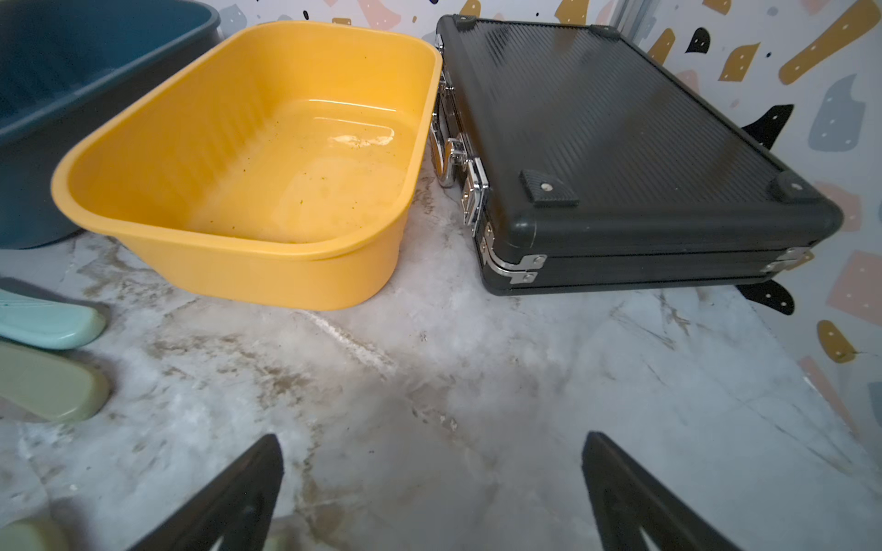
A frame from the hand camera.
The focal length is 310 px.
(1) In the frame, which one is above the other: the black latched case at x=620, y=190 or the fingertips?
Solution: the black latched case at x=620, y=190
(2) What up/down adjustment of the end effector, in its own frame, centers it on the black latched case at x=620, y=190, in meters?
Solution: 0.050 m up
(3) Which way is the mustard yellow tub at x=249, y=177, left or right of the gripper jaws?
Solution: left
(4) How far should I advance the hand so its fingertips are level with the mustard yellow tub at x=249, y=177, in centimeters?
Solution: 18.1 cm
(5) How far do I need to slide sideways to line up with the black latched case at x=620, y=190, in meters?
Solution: 0.101 m right
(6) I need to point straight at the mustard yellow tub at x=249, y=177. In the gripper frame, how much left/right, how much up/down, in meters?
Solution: 0.144 m left and 0.044 m up
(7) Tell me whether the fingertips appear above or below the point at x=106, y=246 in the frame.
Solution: below
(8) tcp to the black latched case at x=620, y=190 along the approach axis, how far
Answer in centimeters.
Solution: 11.1 cm
